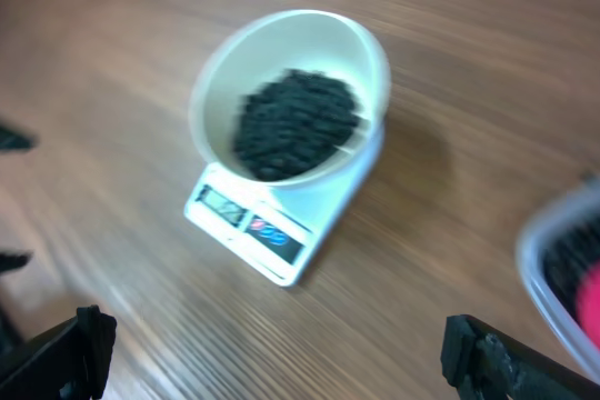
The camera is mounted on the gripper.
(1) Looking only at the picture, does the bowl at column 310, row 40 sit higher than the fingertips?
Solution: Yes.
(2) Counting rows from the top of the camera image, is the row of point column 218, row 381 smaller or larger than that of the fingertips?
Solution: The row number is larger for point column 218, row 381.
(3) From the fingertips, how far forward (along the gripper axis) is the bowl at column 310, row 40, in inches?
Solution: Close to 11.8 inches.
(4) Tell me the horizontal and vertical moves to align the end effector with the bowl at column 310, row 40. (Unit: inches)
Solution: 1.1 inches to the right and 2.6 inches up.
